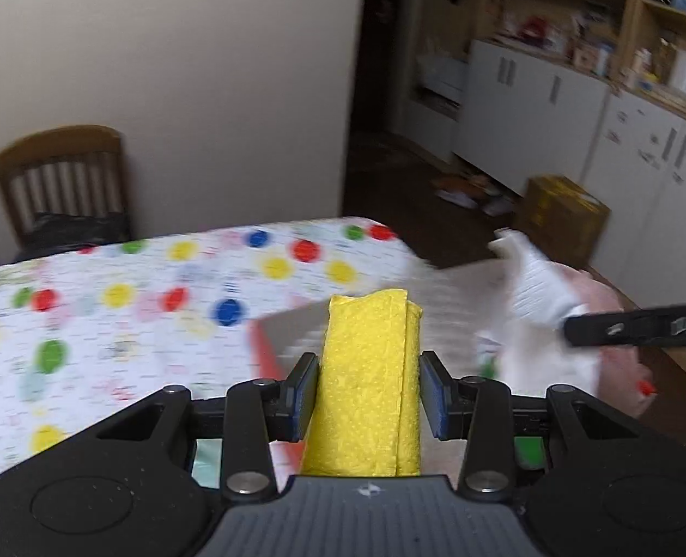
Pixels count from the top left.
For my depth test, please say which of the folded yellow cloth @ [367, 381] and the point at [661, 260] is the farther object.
the point at [661, 260]
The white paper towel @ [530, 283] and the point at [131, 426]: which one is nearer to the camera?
the point at [131, 426]
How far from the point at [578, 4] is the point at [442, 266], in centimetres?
168.4 centimetres
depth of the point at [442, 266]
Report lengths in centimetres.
176.0 centimetres
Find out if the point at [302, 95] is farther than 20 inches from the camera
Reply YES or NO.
YES
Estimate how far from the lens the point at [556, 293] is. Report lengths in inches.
7.6 inches
